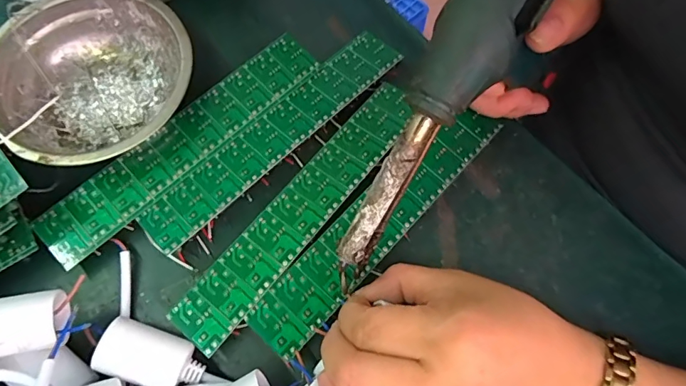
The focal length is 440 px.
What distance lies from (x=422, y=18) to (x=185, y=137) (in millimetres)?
822

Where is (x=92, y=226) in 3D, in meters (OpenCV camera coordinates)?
(-0.149, 0.020, 0.264)

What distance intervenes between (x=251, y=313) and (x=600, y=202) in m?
0.233

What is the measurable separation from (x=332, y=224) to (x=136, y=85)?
0.176 meters

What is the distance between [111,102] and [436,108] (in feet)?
0.748

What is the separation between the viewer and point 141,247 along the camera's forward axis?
0.904 feet

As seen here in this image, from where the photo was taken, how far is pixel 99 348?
22.3 centimetres

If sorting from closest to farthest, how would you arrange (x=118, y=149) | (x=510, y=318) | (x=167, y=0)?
(x=510, y=318) < (x=118, y=149) < (x=167, y=0)

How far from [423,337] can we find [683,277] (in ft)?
0.645

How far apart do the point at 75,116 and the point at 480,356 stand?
295mm

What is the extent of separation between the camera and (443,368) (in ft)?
0.594

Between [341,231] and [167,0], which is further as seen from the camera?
[167,0]

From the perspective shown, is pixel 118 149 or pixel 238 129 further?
pixel 238 129

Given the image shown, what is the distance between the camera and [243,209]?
11.22 inches

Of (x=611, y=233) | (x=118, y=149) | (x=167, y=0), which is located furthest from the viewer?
(x=167, y=0)

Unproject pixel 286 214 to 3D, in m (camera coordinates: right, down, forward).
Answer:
(-0.034, 0.013, 0.270)

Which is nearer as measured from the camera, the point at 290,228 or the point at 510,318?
the point at 510,318

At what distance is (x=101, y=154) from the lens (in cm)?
25.7

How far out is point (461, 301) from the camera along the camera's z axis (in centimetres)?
20.3

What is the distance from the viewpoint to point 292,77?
1.008 ft

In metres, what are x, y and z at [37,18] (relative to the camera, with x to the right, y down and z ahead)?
(-0.201, -0.115, 0.292)

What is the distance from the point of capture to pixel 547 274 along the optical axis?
0.910 ft

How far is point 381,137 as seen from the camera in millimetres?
290
